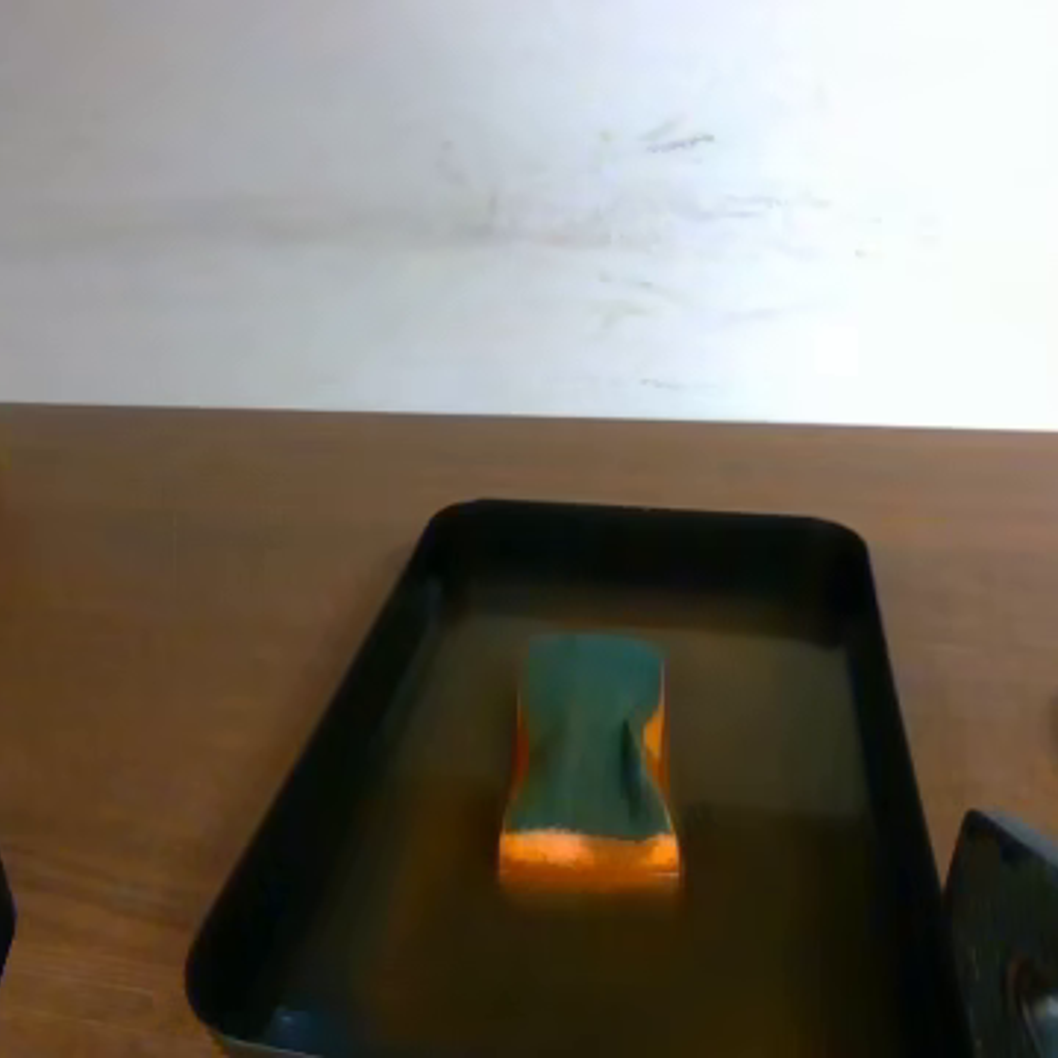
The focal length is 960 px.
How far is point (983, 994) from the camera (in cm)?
8.8
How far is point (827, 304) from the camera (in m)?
0.565
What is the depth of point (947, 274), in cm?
54.3
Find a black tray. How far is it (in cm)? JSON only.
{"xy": [368, 953], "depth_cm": 28.5}
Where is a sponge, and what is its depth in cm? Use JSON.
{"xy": [589, 836], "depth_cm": 29.7}
